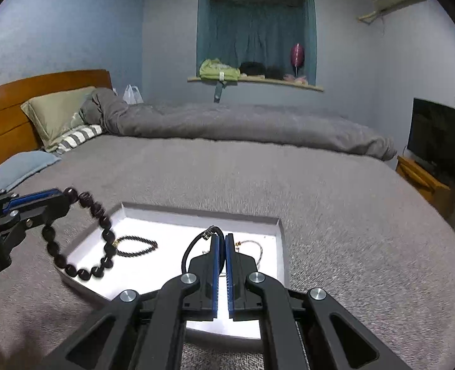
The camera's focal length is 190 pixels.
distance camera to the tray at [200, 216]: 30.7 cm
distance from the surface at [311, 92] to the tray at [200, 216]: 224.5 cm
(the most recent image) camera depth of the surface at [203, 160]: 61.6 cm
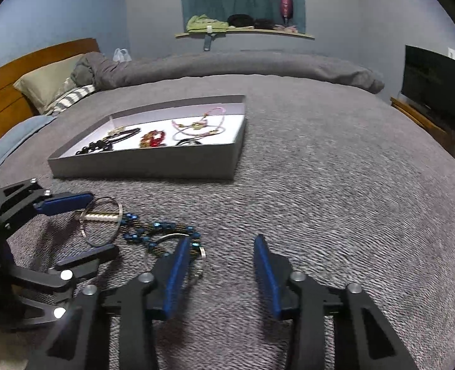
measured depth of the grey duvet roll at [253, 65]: 71.5 cm
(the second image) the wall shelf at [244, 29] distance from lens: 168.7 cm
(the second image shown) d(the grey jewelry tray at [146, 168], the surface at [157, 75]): 83.5 cm
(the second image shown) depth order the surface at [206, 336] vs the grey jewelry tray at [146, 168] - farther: The grey jewelry tray at [146, 168]
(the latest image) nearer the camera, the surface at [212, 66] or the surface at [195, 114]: The surface at [195, 114]
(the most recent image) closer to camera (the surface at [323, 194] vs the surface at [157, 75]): The surface at [323, 194]
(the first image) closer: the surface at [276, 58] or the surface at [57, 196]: The surface at [57, 196]
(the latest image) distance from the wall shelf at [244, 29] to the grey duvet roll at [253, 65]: 159.8 cm
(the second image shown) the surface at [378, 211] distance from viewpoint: 14.1 cm
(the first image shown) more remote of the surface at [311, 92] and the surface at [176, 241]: The surface at [311, 92]
